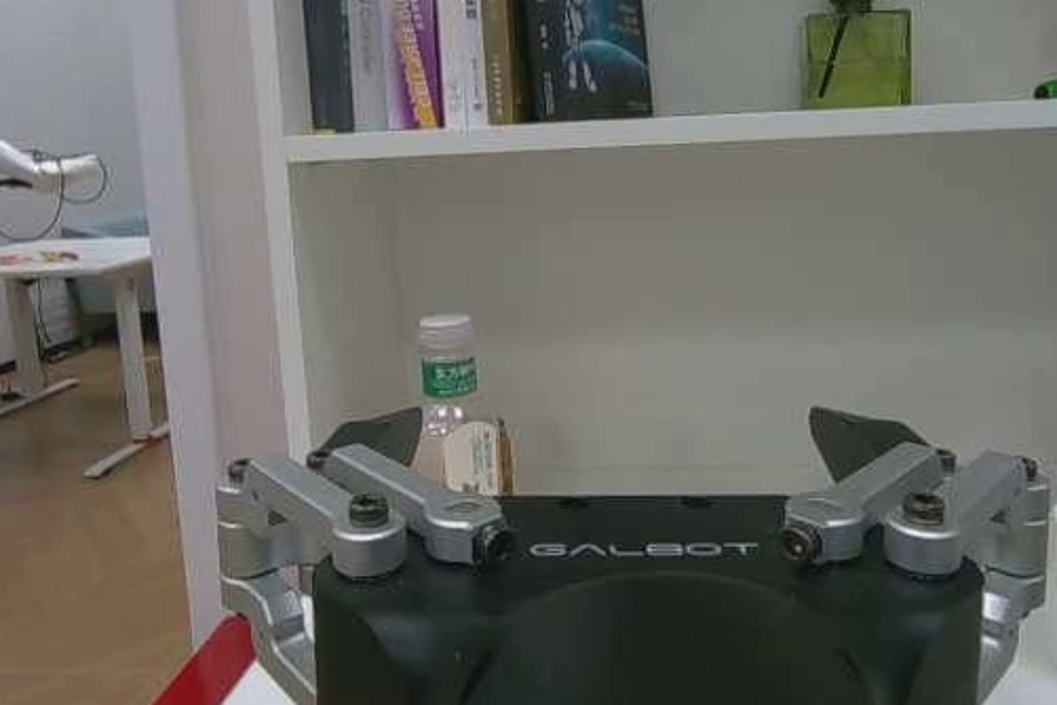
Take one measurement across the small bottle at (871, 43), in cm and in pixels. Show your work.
Actual size ~ 9.1 cm
Opposite edges: (806, 43), (910, 43)
Apparent size = 910 - 806 = 104 px
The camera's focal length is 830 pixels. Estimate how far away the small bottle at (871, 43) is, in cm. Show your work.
Depth = focal length * actual size / apparent size = 830 * 9.1 / 104 = 72.6 cm
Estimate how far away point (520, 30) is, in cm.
61.8
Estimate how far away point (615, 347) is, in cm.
83.2
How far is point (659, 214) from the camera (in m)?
0.812
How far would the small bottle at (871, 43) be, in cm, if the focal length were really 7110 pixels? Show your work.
Depth = focal length * actual size / apparent size = 7110 * 9.1 / 104 = 622.1 cm
